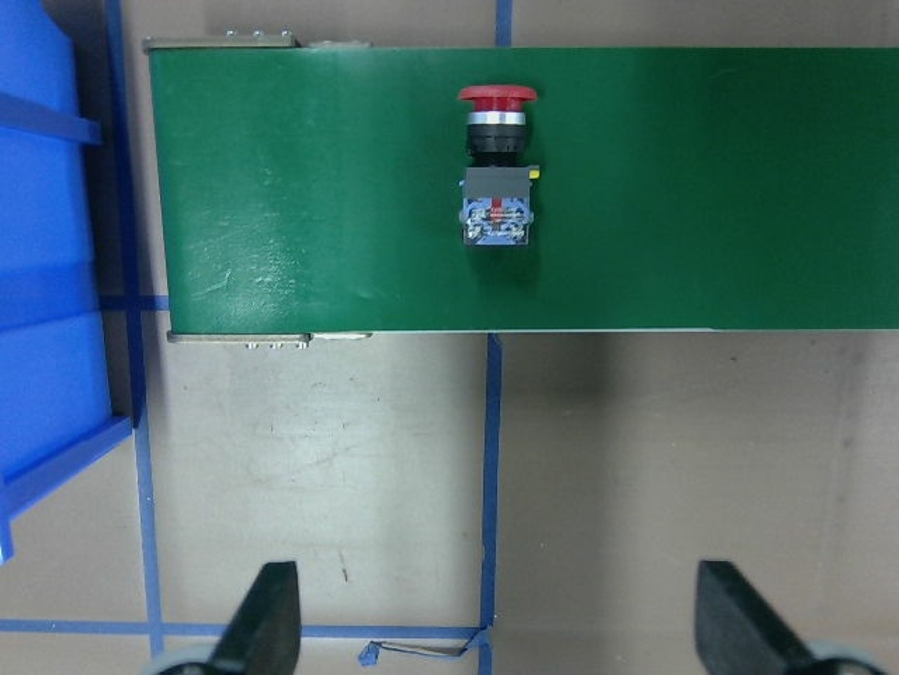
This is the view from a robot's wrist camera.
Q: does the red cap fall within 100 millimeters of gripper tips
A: Nope
